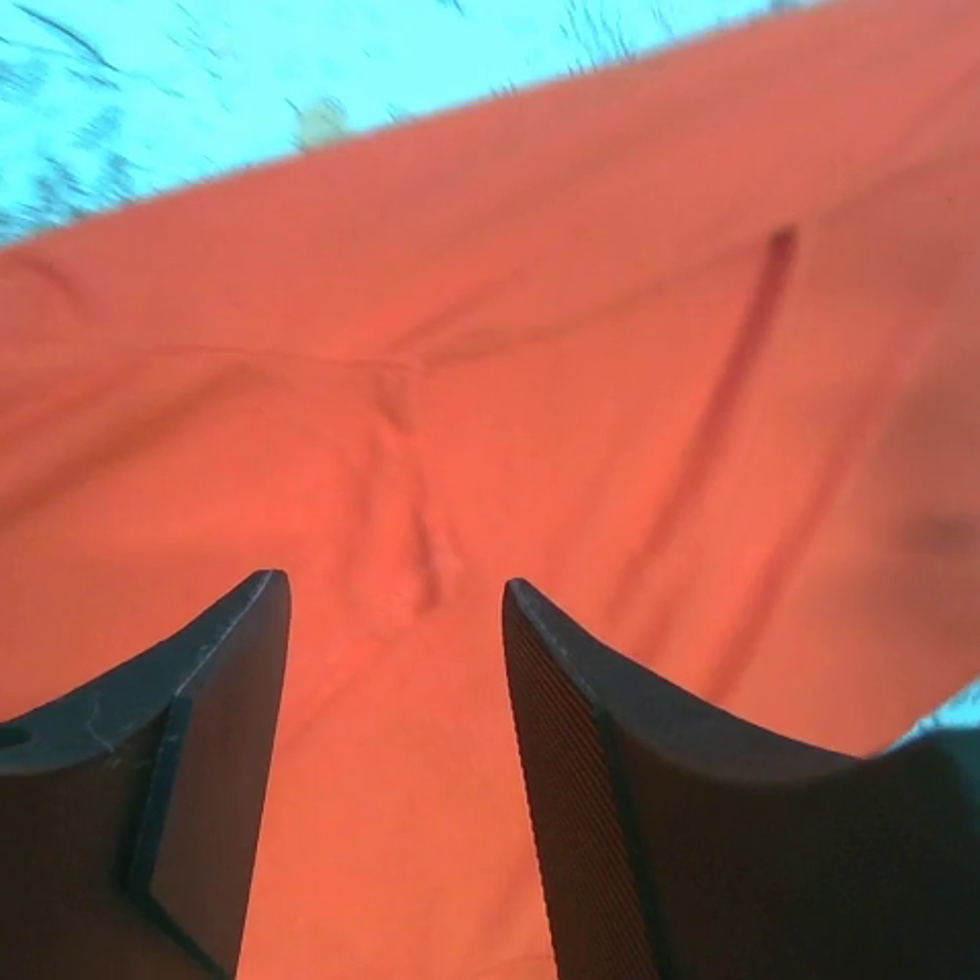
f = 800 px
> The orange cloth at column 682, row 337 on the left side of the tool? Answer yes or no.
No
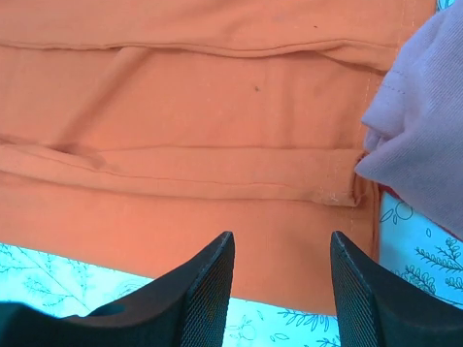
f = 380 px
> The fabric at column 445, row 107 on the left side of the tool? Answer yes or no.
No
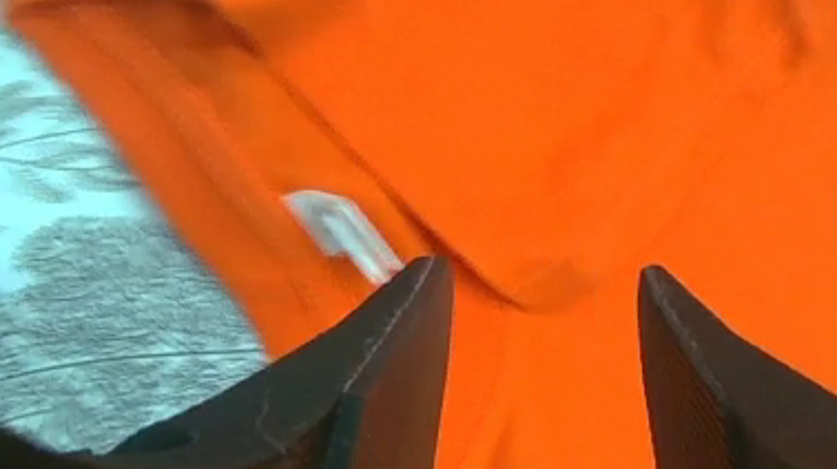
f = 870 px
> The small white label on the left side of the tool? Answer yes or no.
Yes
